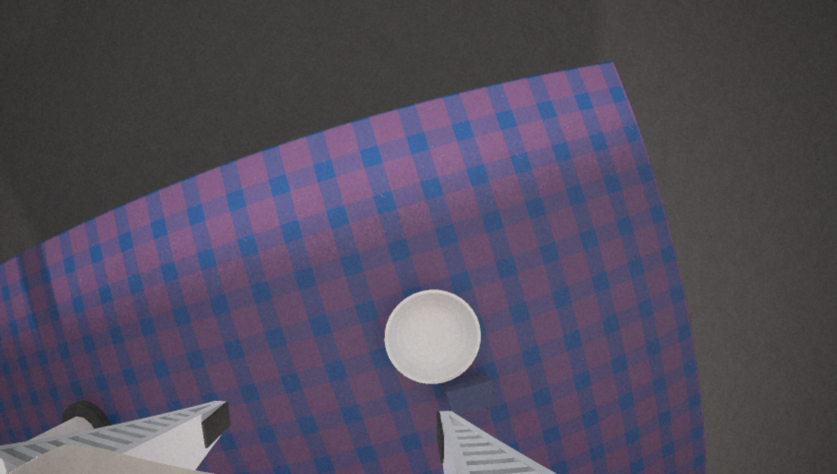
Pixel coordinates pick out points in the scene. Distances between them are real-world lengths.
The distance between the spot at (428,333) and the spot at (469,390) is 7.7 cm.
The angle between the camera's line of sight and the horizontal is 86 deg.
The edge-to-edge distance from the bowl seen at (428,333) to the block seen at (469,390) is 0.7 cm.
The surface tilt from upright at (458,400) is 90 deg.
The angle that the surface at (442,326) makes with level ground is 0 deg.
